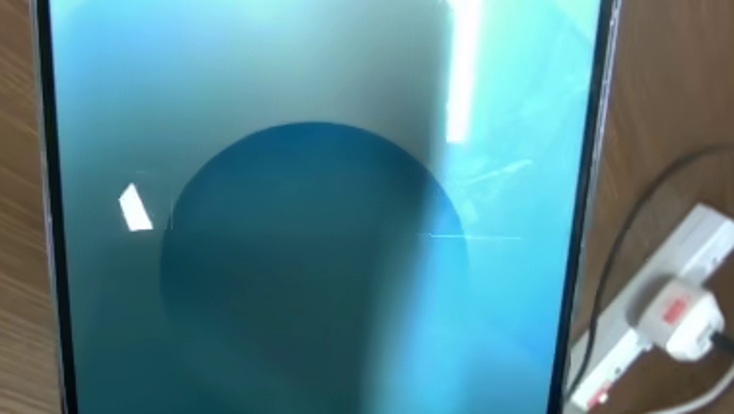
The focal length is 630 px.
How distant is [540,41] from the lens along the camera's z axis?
0.255 feet

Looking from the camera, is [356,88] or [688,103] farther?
[688,103]

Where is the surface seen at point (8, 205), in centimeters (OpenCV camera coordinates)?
(-11.6, -0.1, 19.4)

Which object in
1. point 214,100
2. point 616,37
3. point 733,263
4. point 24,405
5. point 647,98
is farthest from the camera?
point 733,263

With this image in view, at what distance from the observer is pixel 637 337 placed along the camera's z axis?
0.476 metres

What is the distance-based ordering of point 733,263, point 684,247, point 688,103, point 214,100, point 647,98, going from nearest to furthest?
point 214,100 → point 647,98 → point 688,103 → point 684,247 → point 733,263

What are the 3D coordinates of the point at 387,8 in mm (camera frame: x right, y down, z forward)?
(2, -23, 75)

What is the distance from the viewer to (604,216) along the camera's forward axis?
41.6 cm

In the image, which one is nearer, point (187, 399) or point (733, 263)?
point (187, 399)

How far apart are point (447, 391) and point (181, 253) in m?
0.041

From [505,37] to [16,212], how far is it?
0.587 ft

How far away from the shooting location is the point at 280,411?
0.085 meters

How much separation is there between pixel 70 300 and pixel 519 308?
5.9 centimetres

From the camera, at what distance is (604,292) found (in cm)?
46.7

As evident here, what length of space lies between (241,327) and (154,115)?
2.9 centimetres

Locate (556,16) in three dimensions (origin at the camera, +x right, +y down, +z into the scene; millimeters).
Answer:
(22, -22, 77)

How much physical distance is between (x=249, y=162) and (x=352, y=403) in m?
0.036

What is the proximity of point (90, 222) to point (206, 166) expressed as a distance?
1.6 centimetres

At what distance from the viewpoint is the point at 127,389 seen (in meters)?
0.081

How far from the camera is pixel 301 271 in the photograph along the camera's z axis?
81mm

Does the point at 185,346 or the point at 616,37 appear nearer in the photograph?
the point at 185,346

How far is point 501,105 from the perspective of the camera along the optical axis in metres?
0.079

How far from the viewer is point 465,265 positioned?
0.084 metres
